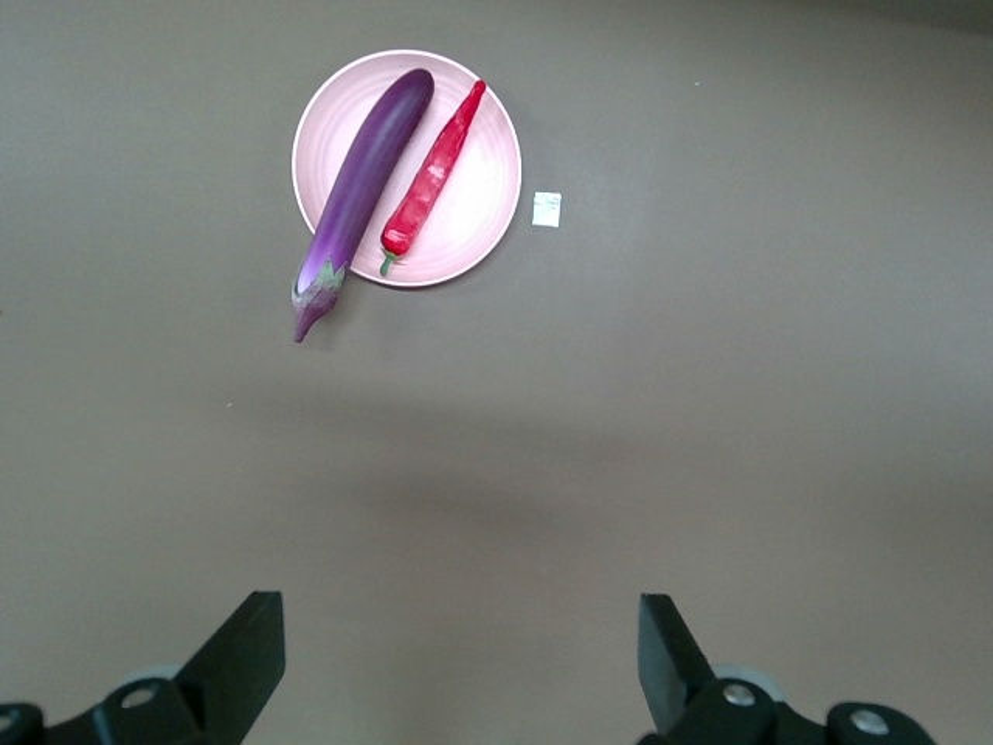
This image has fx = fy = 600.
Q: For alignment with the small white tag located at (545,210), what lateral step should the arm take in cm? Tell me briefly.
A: About 5.0 centimetres to the right, I think.
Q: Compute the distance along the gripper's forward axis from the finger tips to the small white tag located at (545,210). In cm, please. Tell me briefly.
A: 40.2 centimetres or so.
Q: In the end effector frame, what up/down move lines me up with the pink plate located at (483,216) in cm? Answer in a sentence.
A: You need 17.5 centimetres up.
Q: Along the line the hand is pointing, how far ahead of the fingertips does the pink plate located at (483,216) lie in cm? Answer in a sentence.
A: It's 39.3 centimetres.
